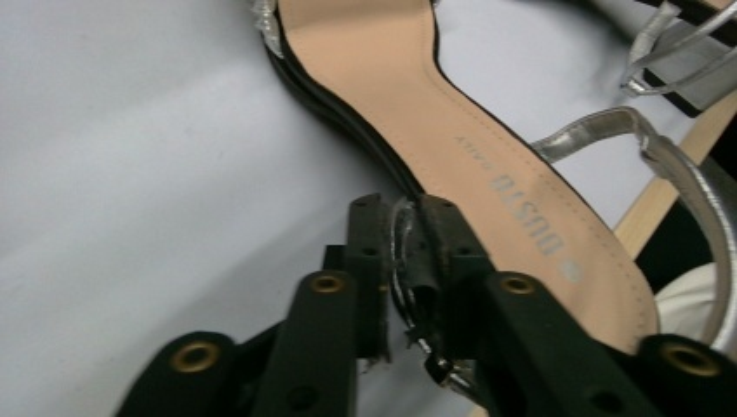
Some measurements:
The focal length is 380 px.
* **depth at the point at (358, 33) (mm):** 183
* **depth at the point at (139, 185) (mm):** 133
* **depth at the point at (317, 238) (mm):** 143
